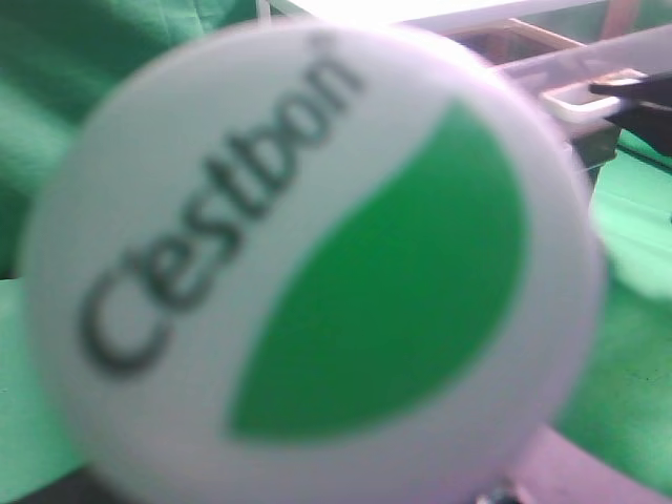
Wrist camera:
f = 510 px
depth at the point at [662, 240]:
654 mm.
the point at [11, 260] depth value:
607 mm.
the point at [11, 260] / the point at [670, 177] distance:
898 mm.
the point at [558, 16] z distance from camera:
466 mm.
